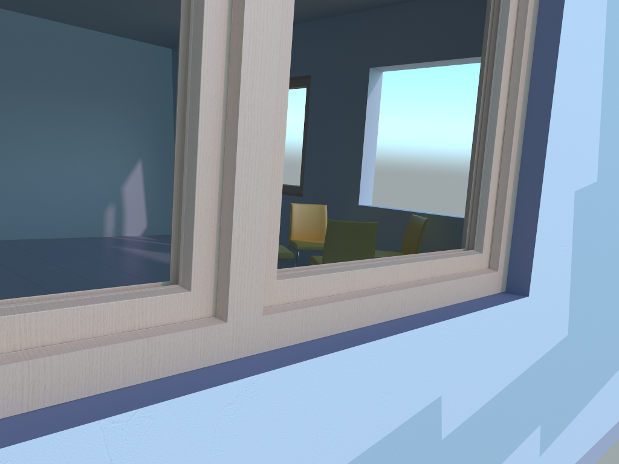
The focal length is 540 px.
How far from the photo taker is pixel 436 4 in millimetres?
4419

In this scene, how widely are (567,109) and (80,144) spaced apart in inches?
238

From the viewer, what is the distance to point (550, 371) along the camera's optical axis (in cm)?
167

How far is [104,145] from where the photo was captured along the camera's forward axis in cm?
662

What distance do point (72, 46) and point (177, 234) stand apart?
21.3 feet

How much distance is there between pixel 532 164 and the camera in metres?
1.45

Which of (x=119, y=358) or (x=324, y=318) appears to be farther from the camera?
(x=324, y=318)

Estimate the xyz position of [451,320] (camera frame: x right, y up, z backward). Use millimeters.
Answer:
(313, -194, -1177)

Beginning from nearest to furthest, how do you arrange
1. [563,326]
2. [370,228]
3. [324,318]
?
1. [324,318]
2. [563,326]
3. [370,228]

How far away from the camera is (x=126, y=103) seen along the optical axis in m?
6.81

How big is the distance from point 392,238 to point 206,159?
13.6 ft

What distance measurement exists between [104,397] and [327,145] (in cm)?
479

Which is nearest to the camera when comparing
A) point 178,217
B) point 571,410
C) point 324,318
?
point 178,217

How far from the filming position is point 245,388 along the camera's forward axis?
769mm

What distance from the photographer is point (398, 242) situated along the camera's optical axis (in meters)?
4.77

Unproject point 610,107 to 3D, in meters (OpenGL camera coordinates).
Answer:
(0.98, 0.41, -1.75)

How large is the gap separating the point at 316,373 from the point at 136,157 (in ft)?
21.5

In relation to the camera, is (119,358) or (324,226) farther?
(324,226)

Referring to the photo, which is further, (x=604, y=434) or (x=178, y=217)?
(x=604, y=434)

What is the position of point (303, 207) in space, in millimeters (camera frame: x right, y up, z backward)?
(-53, 224, -4913)

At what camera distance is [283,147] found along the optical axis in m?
0.88

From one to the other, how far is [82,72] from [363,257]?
4657 mm

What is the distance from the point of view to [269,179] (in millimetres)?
838
